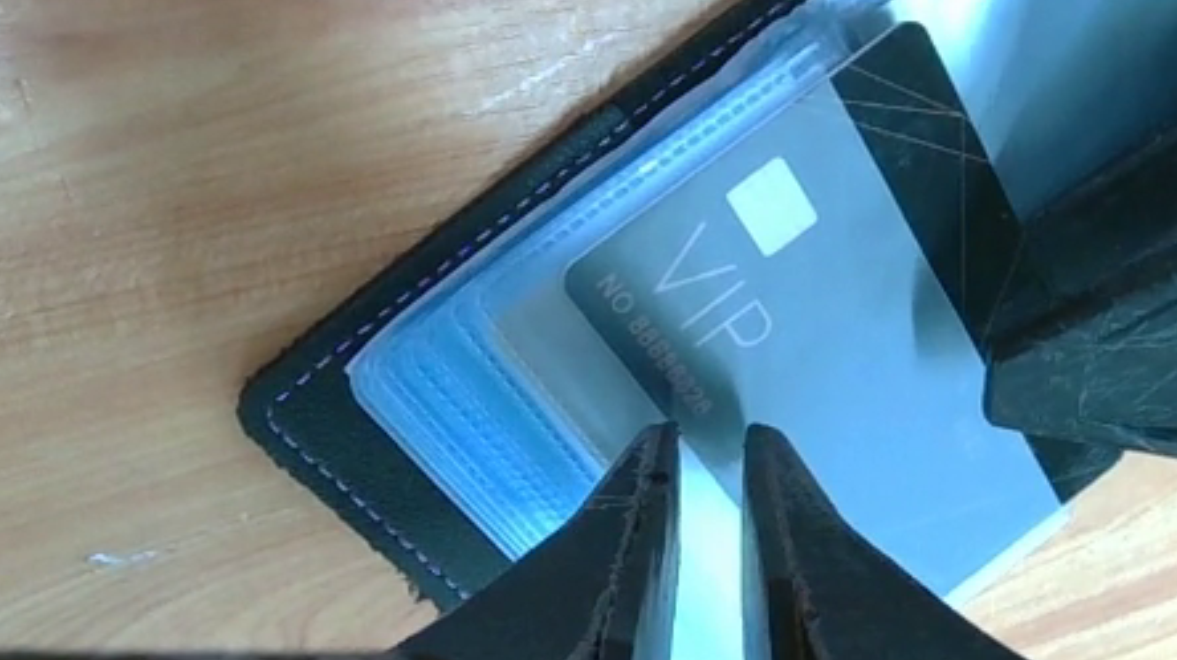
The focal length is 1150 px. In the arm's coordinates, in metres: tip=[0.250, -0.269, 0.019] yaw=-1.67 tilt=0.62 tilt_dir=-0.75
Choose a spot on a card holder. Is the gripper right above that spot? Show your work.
Card holder: pixel (308, 420)
Spot straight below the gripper: (666, 400)
Error right in the image ~ -0.047 m
Error up in the image ~ 0.009 m
Image right, in the arm's axes = (cos(yaw), sin(yaw)) = (cos(-1.67), sin(-1.67)) = (-0.099, -0.995)
Image up, in the arm's axes = (-sin(yaw), cos(yaw)) = (0.995, -0.099)
Move = error right * image right + error up * image up = -0.047 * (-0.099, -0.995) + 0.009 * (0.995, -0.099) = (0.014, 0.046) m
Target = tip + move = (0.250, -0.269) + (0.014, 0.046) = (0.264, -0.223) m
Length of the move = sqrt(0.014**2 + 0.046**2) = 0.048 m
Lined up (within 0.02 m)? 0.048 >= 0.02, so no
